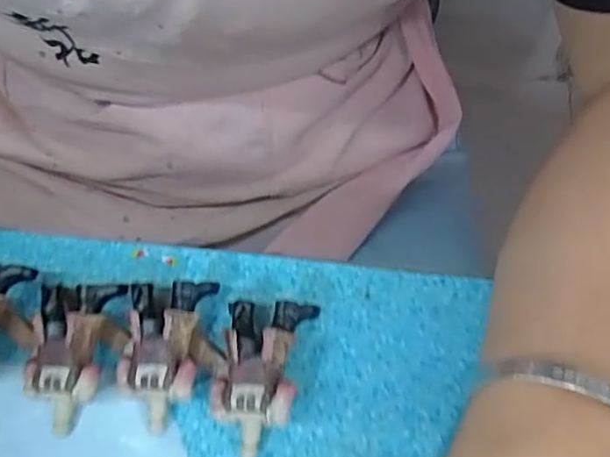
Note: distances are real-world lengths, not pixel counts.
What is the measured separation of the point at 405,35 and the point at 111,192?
235 mm

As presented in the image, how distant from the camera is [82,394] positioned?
23.2 cm

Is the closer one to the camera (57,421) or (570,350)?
(570,350)

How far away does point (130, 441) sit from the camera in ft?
0.784

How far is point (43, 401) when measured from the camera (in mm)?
244

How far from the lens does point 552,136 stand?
111.2cm

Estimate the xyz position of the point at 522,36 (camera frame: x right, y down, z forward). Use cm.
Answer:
(43.2, -38.2, 114.2)

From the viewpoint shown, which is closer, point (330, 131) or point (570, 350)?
point (570, 350)

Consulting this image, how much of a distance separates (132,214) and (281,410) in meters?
0.239

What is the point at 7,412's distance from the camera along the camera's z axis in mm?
245

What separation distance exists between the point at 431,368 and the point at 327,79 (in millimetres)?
204

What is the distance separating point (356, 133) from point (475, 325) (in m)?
0.187

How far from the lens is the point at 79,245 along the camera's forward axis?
0.276 metres

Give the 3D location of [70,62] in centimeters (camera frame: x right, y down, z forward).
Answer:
(-12.9, -9.2, 32.7)

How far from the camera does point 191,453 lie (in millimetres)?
236

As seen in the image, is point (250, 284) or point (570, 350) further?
point (250, 284)

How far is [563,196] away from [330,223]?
198 mm

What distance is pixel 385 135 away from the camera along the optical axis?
1.329ft

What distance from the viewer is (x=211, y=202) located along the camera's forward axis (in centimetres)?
42.2

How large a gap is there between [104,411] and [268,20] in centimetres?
17.7

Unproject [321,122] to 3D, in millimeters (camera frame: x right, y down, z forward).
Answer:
(11, -71, 389)

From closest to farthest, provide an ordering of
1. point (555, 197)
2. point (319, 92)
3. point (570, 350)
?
point (570, 350)
point (555, 197)
point (319, 92)

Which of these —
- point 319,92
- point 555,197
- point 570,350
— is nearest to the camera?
point 570,350
